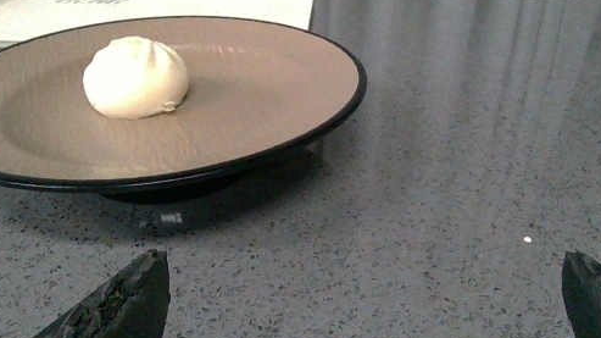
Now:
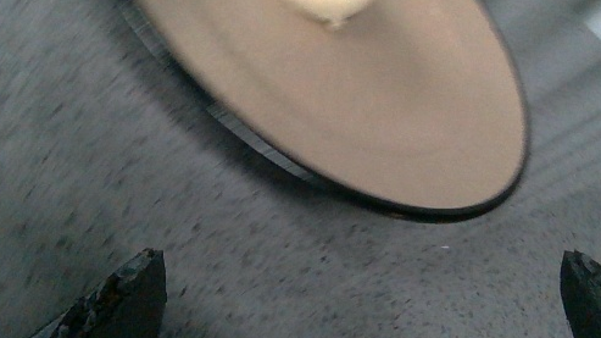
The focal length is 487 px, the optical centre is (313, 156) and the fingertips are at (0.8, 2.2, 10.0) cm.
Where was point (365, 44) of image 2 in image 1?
[212, 106]
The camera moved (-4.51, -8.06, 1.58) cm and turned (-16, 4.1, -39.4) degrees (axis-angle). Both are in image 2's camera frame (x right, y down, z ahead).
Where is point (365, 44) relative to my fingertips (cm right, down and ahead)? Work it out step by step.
Match in image 1: (212, 106)
Lens distortion: small
Without the rotation = (212, 106) rotated by (16, -4.1, 39.4) degrees = (276, -103)
Parallax in y = -103 - 44 = -147 px
Pixels from centre = -103 - 156 = -259 px
Depth = (focal length · move down - pixels from centre · move ahead) / parallax = (487 · (-8.06) - (-259) · 1.58) / (-147) = (-3925.22 - (-409.22)) / (-147) = -3516 / (-147) = 23.9 cm
Right of the camera = (x - centre x) · depth / focal length = (365 - 313) · 23.9 / 487 = 2.6 cm
Down from the camera = (y - centre y) · depth / focal length = (44 - 156) · 23.9 / 487 = -5.5 cm
Offset = (right, down, depth) - fingertips = (2.6, -5.5, 23.9) - (0.8, 2.2, 10.0) = (1.8, -7.7, 13.9) cm
Between the fingers? no
